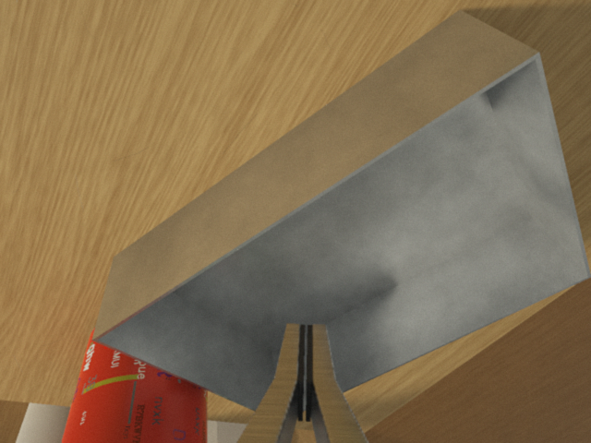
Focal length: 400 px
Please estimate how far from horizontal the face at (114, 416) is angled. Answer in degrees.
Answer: 90
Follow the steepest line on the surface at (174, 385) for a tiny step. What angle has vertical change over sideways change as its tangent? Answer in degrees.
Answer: 90
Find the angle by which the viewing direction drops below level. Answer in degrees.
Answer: 48
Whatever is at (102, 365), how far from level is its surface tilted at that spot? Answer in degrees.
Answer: 90
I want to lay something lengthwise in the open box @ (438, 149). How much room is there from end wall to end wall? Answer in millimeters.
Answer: 199
